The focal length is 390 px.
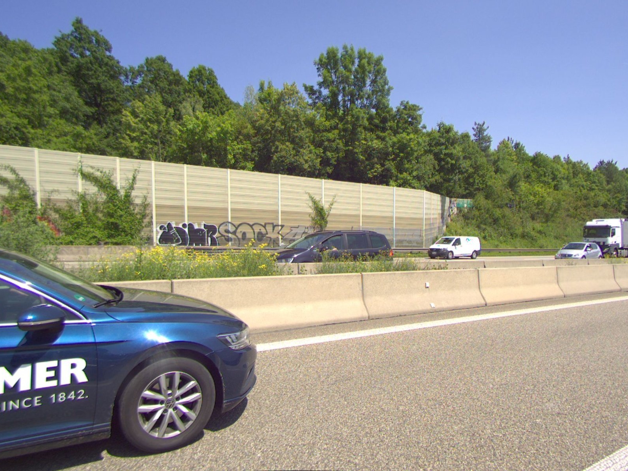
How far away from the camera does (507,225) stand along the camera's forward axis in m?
55.5

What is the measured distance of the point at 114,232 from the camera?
2273 cm

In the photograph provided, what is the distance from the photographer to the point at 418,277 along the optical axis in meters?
8.24

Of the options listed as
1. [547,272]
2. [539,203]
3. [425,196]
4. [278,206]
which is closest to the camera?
[547,272]

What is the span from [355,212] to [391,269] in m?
25.7

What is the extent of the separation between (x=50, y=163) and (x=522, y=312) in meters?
23.4

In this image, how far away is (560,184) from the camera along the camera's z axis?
79.5 m

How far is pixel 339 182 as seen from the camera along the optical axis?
105 ft

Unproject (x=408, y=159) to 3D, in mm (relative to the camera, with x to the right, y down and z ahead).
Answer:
(10020, -7833, 41683)

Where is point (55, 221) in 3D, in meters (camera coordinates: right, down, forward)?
(-14.49, -0.75, 21.13)

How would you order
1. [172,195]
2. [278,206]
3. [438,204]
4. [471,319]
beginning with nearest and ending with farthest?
[471,319] → [172,195] → [278,206] → [438,204]

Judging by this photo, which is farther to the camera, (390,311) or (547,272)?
(547,272)

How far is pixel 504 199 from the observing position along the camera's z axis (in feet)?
202

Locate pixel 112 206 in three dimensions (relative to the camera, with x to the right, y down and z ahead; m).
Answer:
(-11.97, -1.67, 22.53)

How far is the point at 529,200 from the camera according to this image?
211ft

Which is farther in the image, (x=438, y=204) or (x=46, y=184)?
(x=438, y=204)

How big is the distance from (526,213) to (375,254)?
56.8 meters

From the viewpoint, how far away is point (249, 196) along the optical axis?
1085 inches

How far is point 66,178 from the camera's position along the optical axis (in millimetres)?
21325

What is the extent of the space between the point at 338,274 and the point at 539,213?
73.5m

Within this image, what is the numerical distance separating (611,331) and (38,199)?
974 inches

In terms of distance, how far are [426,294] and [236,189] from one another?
20.7 m
